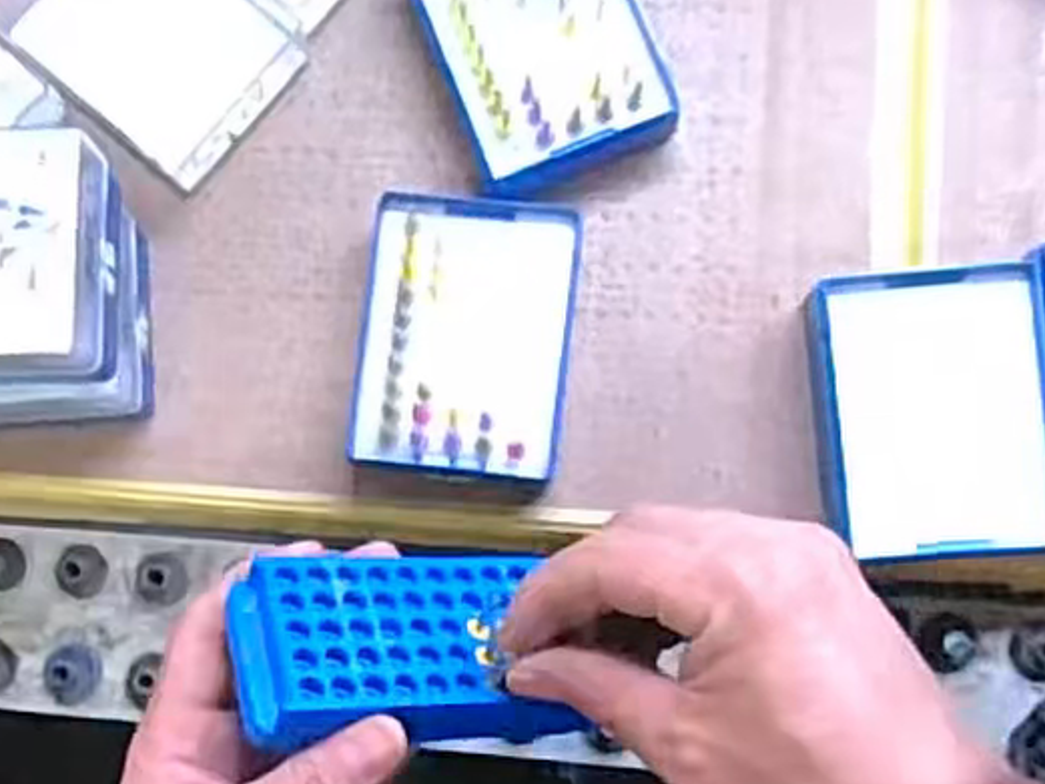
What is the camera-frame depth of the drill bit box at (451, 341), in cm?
50.8
